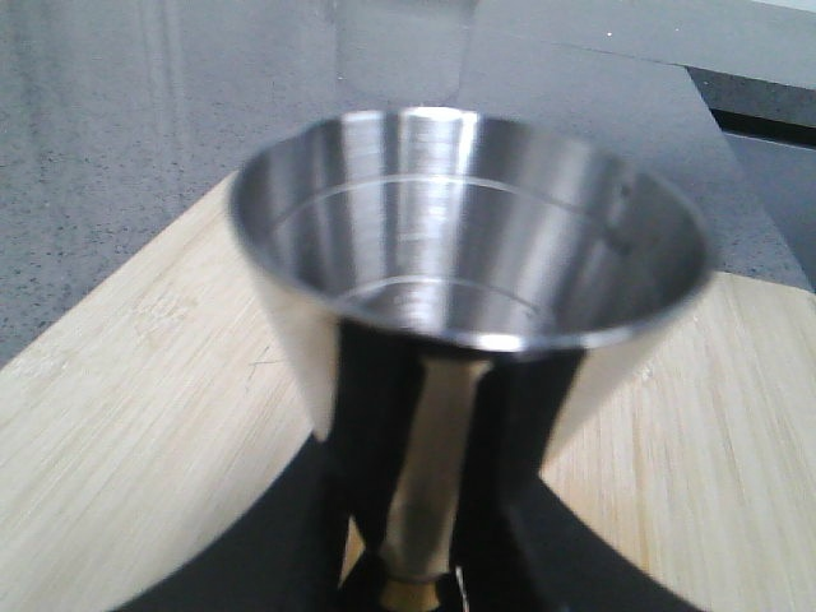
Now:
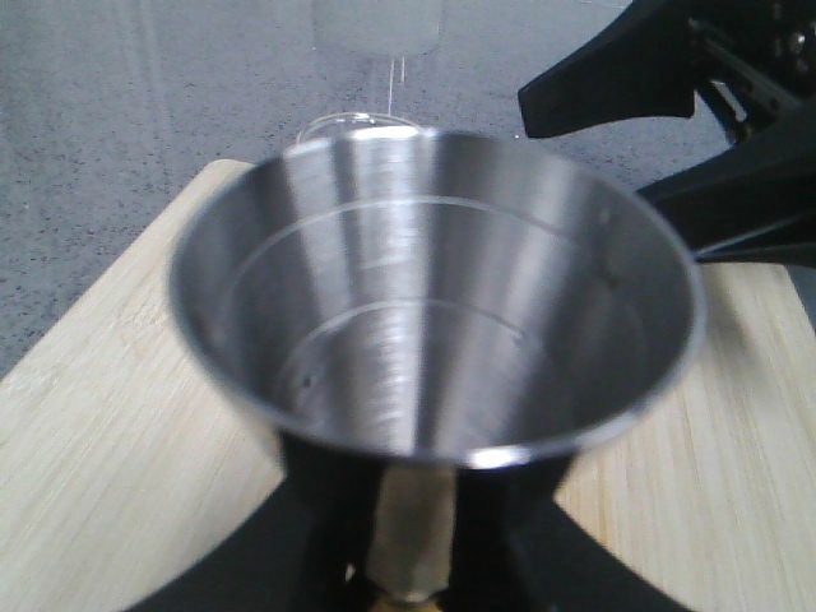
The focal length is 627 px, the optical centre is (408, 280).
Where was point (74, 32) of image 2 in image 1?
[105, 51]
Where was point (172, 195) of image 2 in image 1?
[194, 201]
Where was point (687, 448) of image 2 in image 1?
[731, 469]
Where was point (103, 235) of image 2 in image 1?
[123, 234]
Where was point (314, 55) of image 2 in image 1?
[339, 84]
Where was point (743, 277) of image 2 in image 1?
[779, 305]
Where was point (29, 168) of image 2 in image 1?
[52, 169]
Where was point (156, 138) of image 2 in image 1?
[180, 149]
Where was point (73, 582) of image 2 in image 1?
[69, 570]
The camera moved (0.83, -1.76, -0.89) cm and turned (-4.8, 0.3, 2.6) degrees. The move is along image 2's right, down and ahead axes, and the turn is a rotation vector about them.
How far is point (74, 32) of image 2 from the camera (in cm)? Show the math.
Match in image 1: (105, 51)
Lens distortion: small
Corrected for the turn = (105, 51) rotated by (4.8, -0.3, -2.6) degrees = (79, 4)
Disparity in y = 4 - 32 = -28 px
Pixels from centre = 4 - 280 = -276 px
Depth = (focal length * move down - pixels from centre * move ahead) / disparity = (627 * (-1.76) - (-276) * (-0.89)) / (-28) = (-1103.52 - 245.64) / (-28) = -1349.16 / (-28) = 48.2 cm
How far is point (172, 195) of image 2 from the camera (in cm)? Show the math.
Match in image 1: (194, 201)
Lens distortion: small
Corrected for the turn = (194, 201) rotated by (4.8, -0.3, -2.6) degrees = (183, 157)
Disparity in y = 157 - 195 = -38 px
Pixels from centre = 157 - 280 = -123 px
Depth = (focal length * move down - pixels from centre * move ahead) / disparity = (627 * (-1.76) - (-123) * (-0.89)) / (-38) = (-1103.52 - 109.47) / (-38) = -1212.99 / (-38) = 31.9 cm
